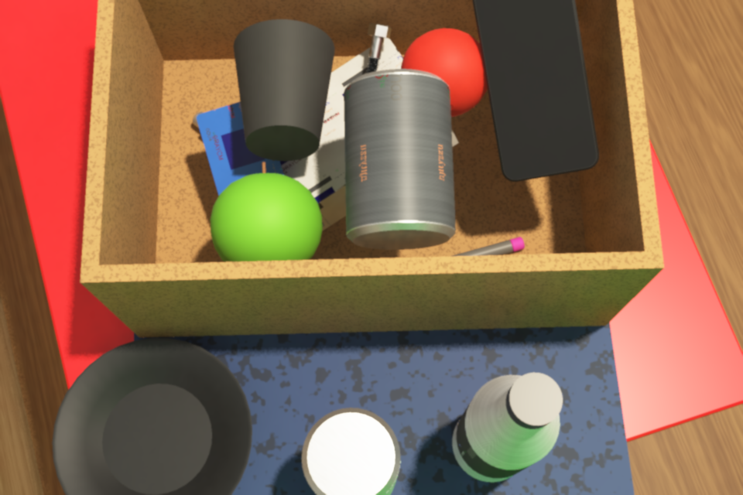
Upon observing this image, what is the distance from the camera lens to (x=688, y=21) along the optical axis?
1.610 meters

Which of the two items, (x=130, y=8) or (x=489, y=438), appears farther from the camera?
(x=130, y=8)

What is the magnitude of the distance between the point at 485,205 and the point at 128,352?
1.037 feet

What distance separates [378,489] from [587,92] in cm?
31.1

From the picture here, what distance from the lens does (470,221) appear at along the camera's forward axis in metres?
0.833

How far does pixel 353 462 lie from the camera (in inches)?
25.91

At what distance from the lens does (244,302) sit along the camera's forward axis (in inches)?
27.76

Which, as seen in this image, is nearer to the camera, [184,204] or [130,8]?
[130,8]

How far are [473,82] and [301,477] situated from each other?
33.0cm

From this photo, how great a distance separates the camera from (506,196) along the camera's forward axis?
84.0 cm

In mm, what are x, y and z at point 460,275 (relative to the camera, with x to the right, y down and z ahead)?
(58, 19, 653)

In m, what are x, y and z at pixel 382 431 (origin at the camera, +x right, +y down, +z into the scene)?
(0.007, 0.123, 0.664)

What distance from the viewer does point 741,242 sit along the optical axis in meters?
1.498

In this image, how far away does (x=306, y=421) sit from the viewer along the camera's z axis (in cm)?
78.7

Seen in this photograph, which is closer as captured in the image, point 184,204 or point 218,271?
point 218,271

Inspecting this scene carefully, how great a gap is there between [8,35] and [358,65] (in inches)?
12.94

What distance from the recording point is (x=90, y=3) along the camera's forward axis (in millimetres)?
900
